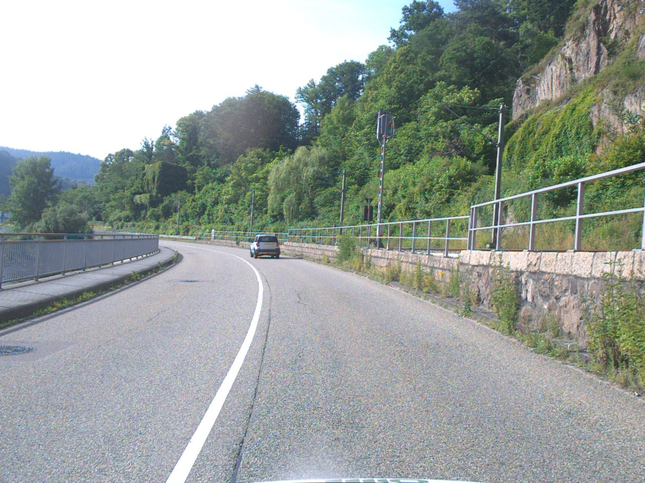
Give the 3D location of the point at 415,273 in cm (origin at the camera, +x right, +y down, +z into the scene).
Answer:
(260, 84, 1808)

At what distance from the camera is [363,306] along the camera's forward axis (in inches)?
578

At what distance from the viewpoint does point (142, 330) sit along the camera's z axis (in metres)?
10.9

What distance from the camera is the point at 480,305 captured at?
13.8 m

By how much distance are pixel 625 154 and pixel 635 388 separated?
844 inches

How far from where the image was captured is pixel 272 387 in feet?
22.1

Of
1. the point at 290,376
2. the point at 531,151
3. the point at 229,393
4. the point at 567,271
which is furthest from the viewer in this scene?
the point at 531,151

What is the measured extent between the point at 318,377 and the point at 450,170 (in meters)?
44.6

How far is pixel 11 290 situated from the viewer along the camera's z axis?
1491 centimetres

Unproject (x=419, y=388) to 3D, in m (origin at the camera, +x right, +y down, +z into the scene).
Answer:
(0.98, 1.43, 6.63)

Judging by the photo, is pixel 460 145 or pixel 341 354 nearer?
pixel 341 354

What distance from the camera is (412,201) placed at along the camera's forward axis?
5465cm

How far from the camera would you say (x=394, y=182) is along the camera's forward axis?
203 ft

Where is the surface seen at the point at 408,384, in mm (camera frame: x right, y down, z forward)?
(904, 1443, 6832)

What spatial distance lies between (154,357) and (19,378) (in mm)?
1716

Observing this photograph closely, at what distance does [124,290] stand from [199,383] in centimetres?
1228

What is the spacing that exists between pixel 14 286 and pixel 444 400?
12.9 metres

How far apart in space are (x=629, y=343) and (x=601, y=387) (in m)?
0.53

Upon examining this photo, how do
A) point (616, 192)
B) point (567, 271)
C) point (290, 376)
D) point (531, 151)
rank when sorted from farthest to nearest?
1. point (531, 151)
2. point (616, 192)
3. point (567, 271)
4. point (290, 376)

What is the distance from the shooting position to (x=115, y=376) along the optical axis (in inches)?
290

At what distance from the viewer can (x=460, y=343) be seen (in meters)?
9.67

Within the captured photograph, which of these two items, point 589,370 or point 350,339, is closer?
point 589,370

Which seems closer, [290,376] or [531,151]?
[290,376]
